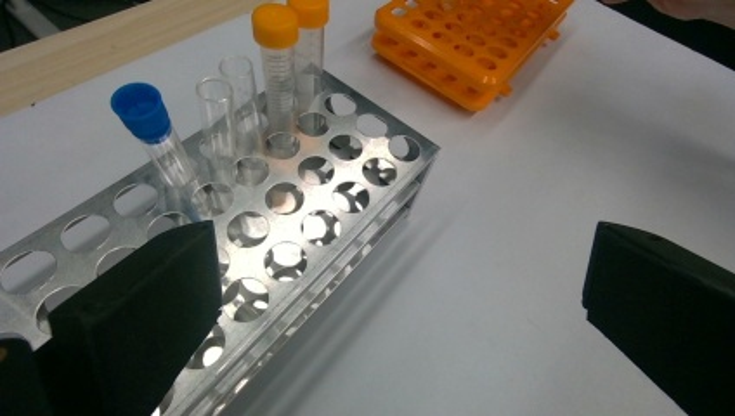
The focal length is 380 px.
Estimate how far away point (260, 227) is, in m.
0.175
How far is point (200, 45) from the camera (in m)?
0.336
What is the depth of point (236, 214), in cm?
17.4
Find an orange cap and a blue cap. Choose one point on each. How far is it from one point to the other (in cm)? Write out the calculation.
Orange cap: at (285, 23), depth: about 17.0 cm
Blue cap: at (136, 101), depth: about 13.3 cm
Offset across the image: about 6.4 cm
Depth offset = 17.0 - 13.3 = 3.7 cm
Total distance = sqrt(offset across the image^2 + depth offset^2) = sqrt(6.4^2 + 3.7^2) = 7.4 cm
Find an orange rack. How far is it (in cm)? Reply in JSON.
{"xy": [460, 42], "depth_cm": 32.1}
